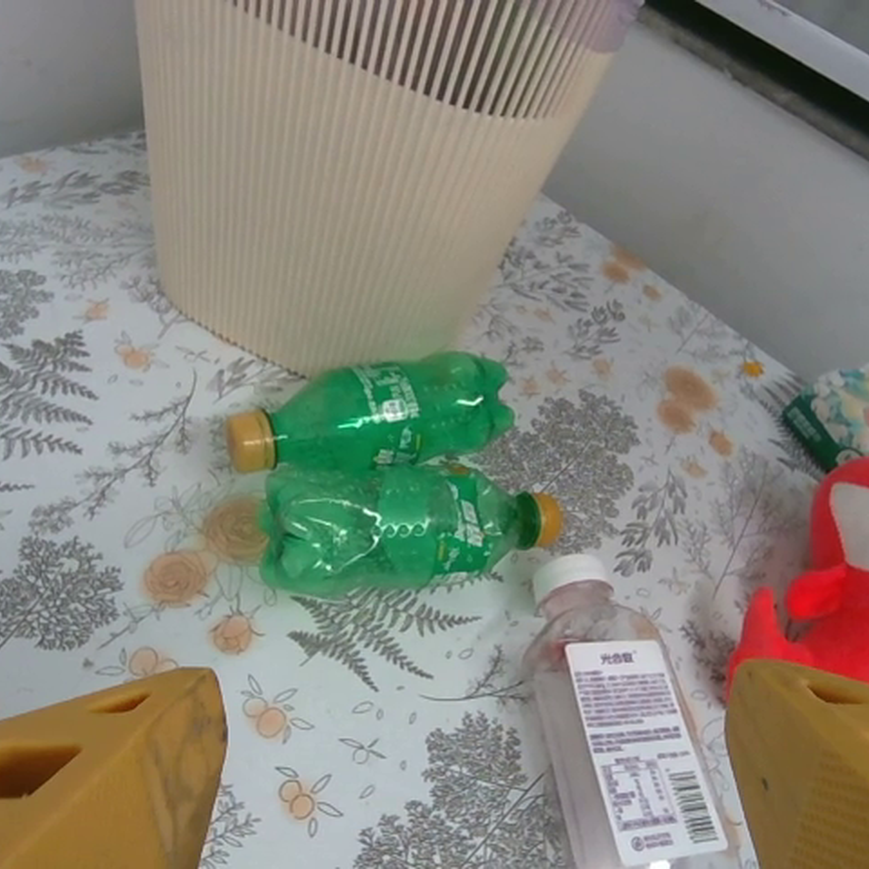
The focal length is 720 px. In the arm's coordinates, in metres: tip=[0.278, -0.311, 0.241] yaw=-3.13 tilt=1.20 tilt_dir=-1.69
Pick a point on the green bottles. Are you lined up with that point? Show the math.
Green bottles: at (388, 413)
Where the gripper would land if it went straight down: below the image
Gap right in the image ≈ 0.012 m
Gap up in the image ≈ 0.220 m
Image right, in the arm's axes = (cos(yaw), sin(yaw)) = (cos(-3.13), sin(-3.13)) = (-1.000, -0.012)
Image up, in the arm's axes = (-sin(yaw), cos(yaw)) = (0.012, -1.000)
Move = gap right · image right + gap up · image up = 0.012 · (-1.000, -0.012) + 0.220 · (0.012, -1.000) = (-0.009, -0.220) m
Goal = tip + move = (0.278, -0.311) + (-0.009, -0.220) = (0.269, -0.531) m
Distance to move = √((-0.009)² + (-0.220)²) = 0.220 m
Lined up (within 0.02 m)? 0.220 ≥ 0.02, so no
